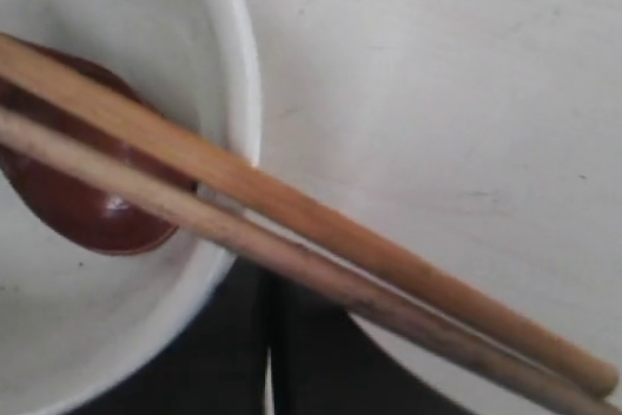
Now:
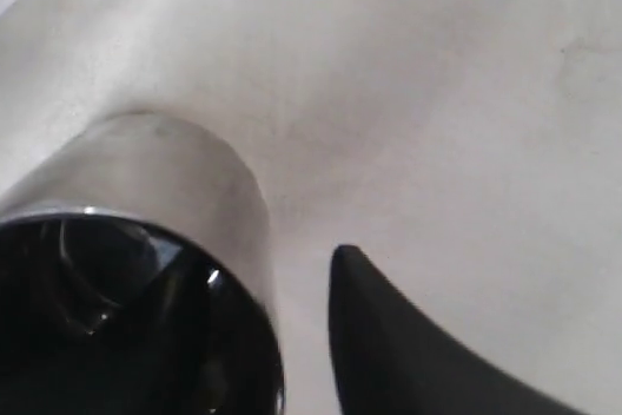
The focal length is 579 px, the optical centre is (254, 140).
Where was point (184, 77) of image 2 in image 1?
out of view
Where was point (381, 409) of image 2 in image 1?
on the gripper
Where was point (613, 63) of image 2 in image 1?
out of view
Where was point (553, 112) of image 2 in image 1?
out of view
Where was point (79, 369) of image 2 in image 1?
on the gripper
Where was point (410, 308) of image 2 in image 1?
on the gripper
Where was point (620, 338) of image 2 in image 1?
out of view
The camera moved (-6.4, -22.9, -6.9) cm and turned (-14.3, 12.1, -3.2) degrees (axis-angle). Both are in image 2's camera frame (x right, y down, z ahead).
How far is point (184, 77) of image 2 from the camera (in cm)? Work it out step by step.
Match in image 1: out of view, so can't triangulate
Estimated depth ≈ 16.7 cm
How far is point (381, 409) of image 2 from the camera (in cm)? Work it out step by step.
Match in image 1: it moves with the camera, so can't triangulate
Estimated depth ≈ 7.7 cm
